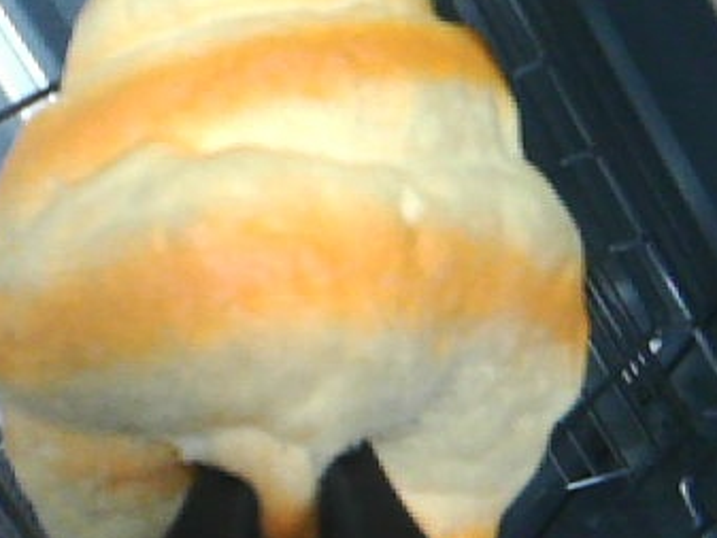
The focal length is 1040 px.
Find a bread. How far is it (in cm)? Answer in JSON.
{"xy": [279, 245], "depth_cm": 10.2}
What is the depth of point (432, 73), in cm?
11.6
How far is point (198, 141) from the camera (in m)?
0.110
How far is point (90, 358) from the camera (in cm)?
10.5
